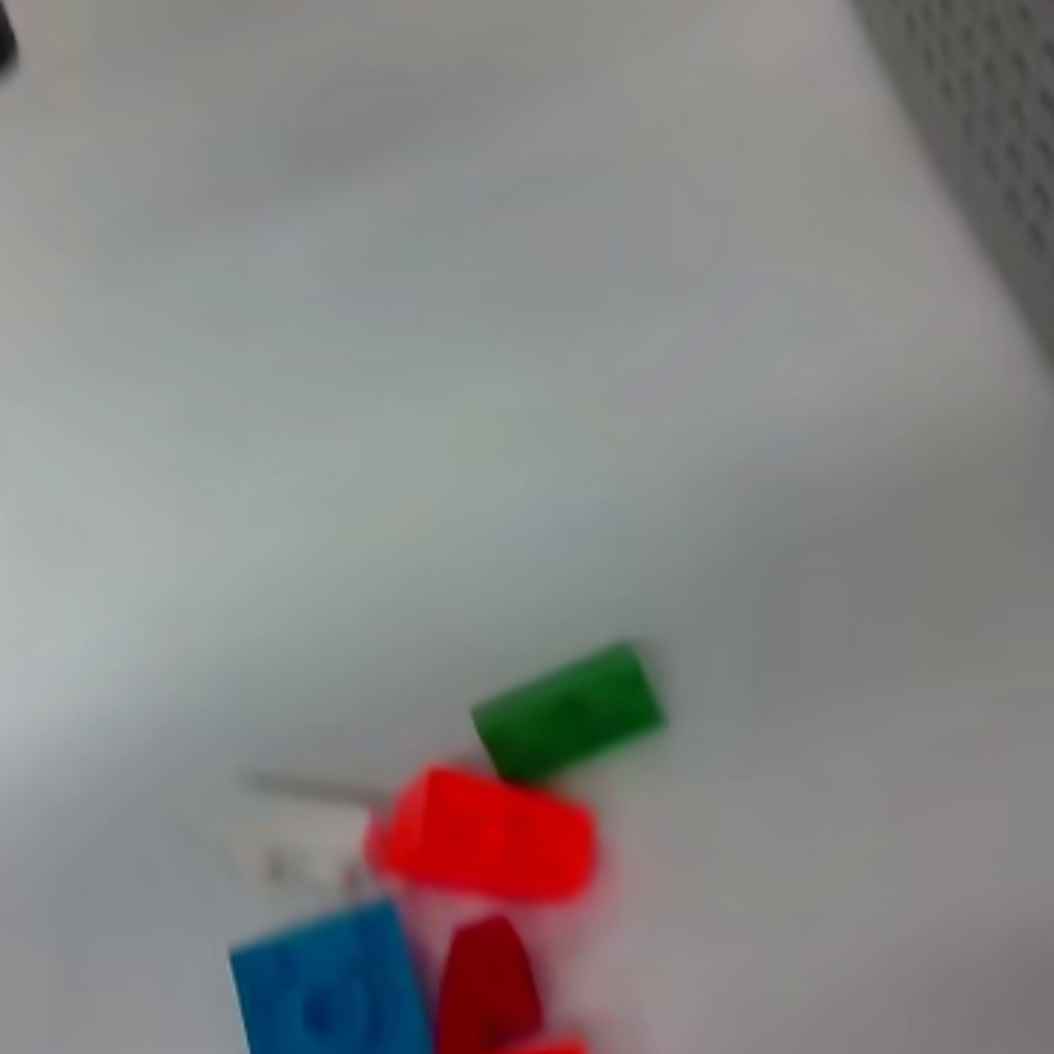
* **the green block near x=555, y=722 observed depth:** 318 mm
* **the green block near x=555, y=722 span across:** 17 mm
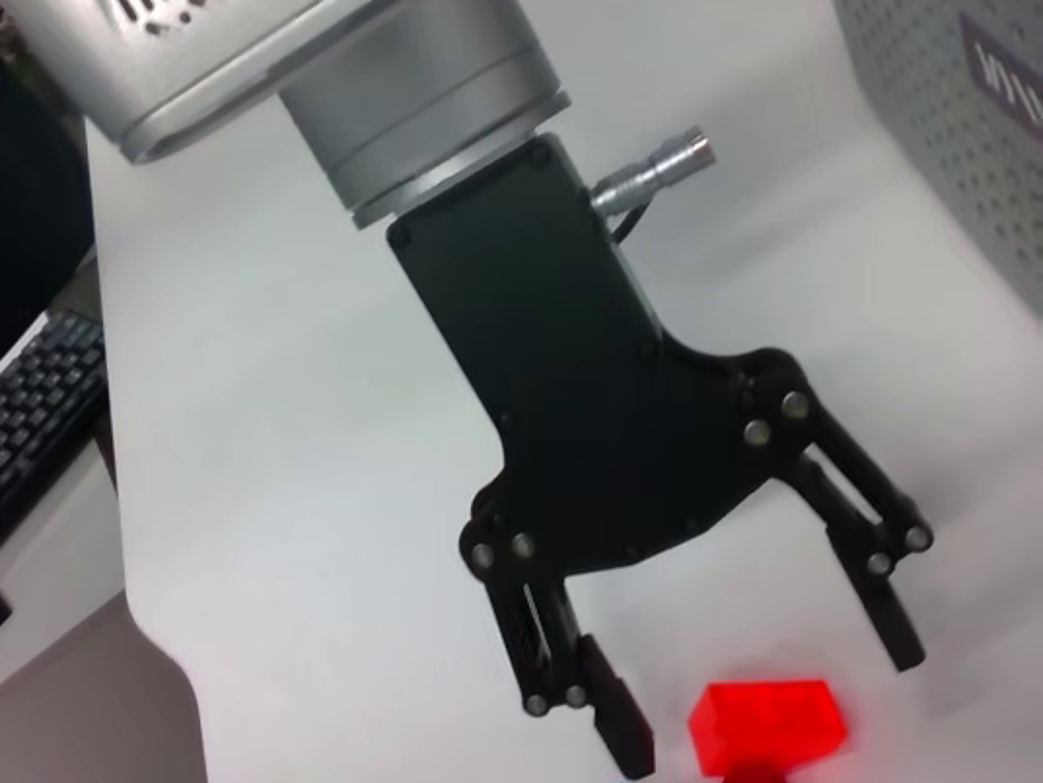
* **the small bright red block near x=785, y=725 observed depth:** 294 mm
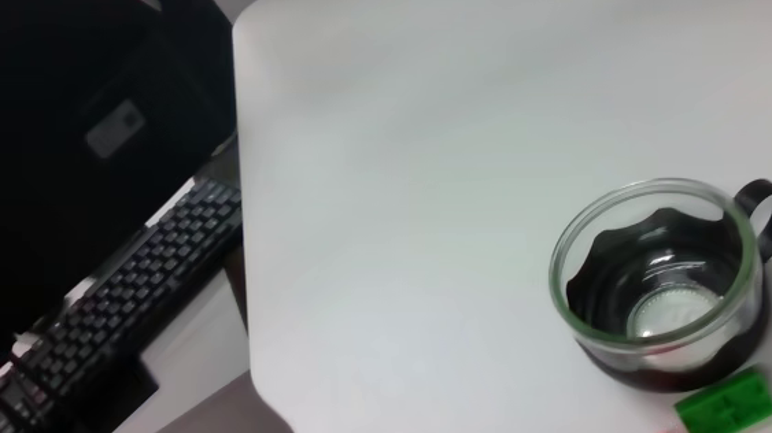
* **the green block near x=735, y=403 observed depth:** 296 mm
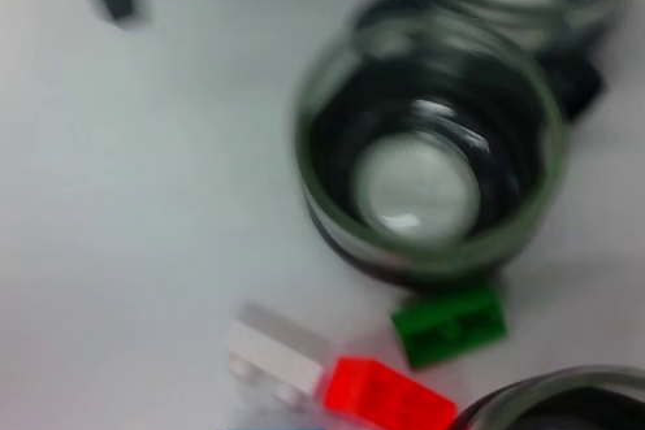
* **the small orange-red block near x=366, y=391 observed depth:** 220 mm
